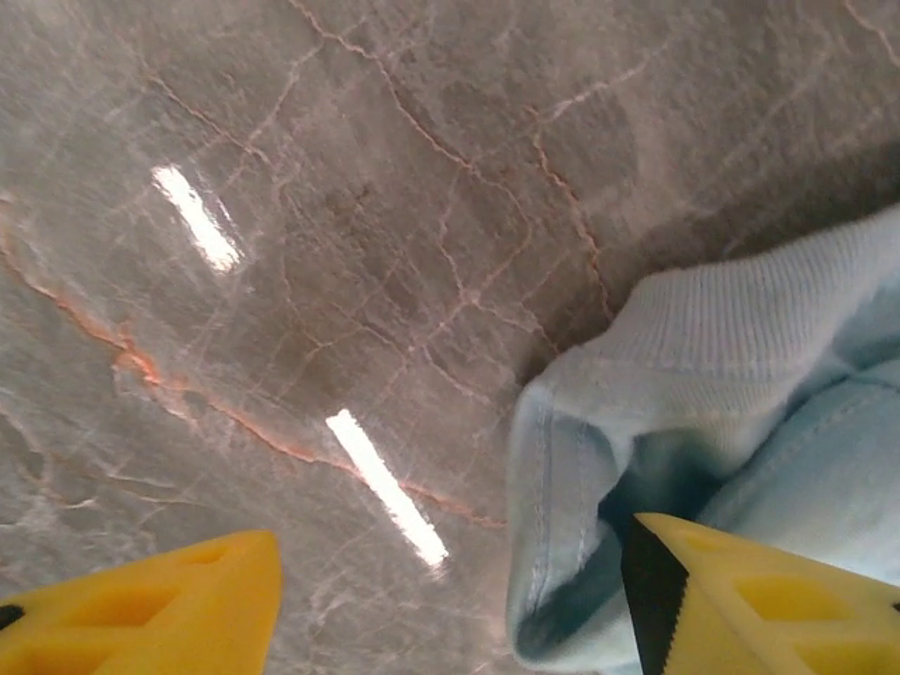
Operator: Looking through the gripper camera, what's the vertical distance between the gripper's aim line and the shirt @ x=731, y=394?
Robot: 1.0 inches up
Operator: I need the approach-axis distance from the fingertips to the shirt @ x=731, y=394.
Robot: 0.3 inches
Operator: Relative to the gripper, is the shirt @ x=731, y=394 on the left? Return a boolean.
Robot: False
